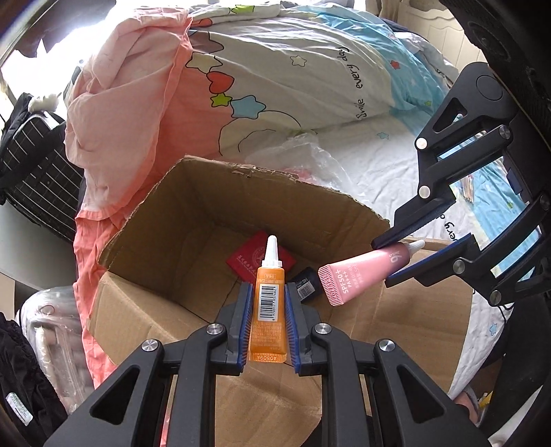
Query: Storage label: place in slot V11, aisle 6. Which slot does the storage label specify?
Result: Slot V11.
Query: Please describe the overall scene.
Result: An open cardboard box containing a red item and a dark item rests on patterned bedding with stars and other colourful prints. One black gripper at the bottom holds an orange tube with a white nozzle, while another at the right holds a pink tube. Black mesh and dark fabric are visible along the left side.
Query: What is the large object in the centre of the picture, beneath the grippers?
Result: An open cardboard box.
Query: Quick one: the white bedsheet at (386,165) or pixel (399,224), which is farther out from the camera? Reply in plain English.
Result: It would be the white bedsheet at (386,165).
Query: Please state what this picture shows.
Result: Two black robotic grippers hold an orange tube and a pink tube over an open cardboard box beside colourful printed bedding.
